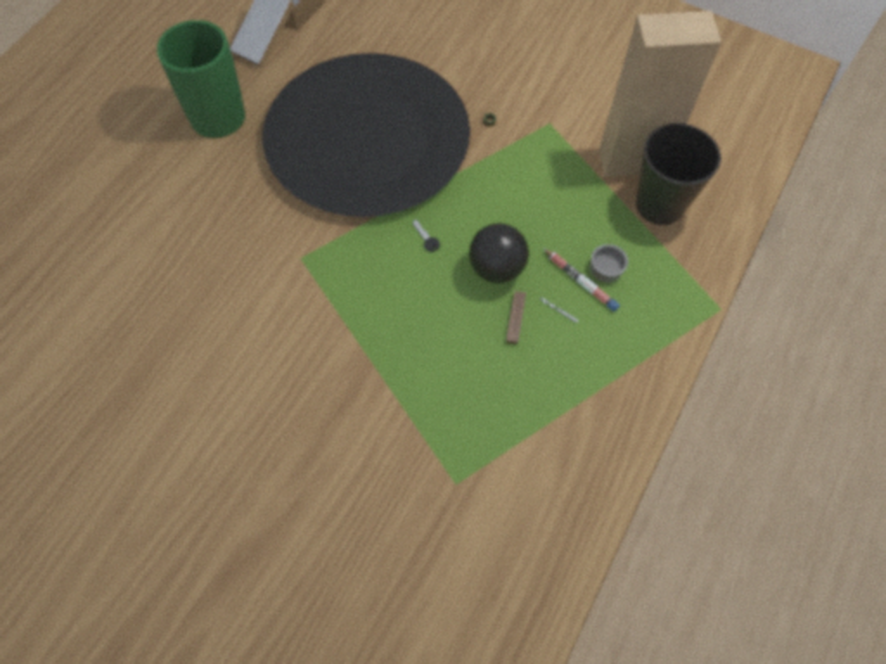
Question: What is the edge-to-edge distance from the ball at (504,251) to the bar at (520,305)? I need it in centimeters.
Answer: 1.2

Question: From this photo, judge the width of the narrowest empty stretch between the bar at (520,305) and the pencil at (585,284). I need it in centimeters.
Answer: 5.4

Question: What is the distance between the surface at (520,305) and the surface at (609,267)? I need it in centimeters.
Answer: 11.9

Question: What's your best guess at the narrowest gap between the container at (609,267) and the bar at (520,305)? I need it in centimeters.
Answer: 8.3

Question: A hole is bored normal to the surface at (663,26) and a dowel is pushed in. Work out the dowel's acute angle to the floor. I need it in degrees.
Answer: 90

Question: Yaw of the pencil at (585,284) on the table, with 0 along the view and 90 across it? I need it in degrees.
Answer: 46

